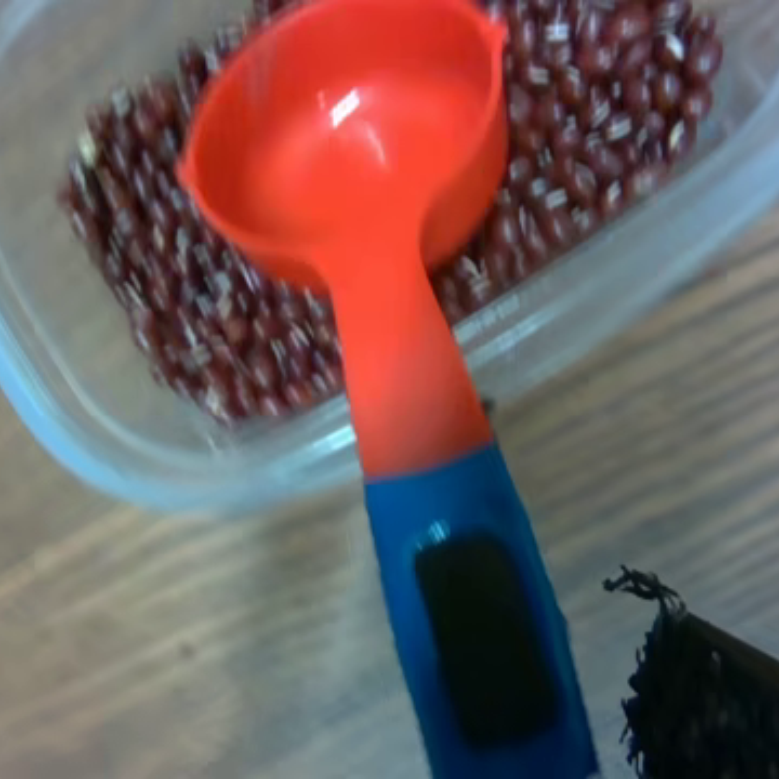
Distance the end effector must still advance to draw level with the bowl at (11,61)? Reply in plain English.
The forward distance from the fingertips along the tool axis to the bowl is 8.0 cm.

How far away from the fingertips is the blue handle? Reply in plain English.
From the end effector fingertips to the blue handle it is 2.3 cm.

For alignment with the bowl, how should the TCP move sideways and vertically in the tool frame? Reply in plain English.
The lateral and vertical move bringing the gripper in line with the bowl is 5.9 cm left and 7.2 cm up.

What is the depth value of the red scoop at (347,148)? Reply in plain English.
Measured from the camera, the red scoop at (347,148) is 15.6 cm away.

Which way should you move, and how far in each direction, so you point directly at the red scoop at (347,148)? Reply in plain English.
Lining the jaws up with the red scoop at (347,148) requires a translation of 0.9 cm right and 5.5 cm up.

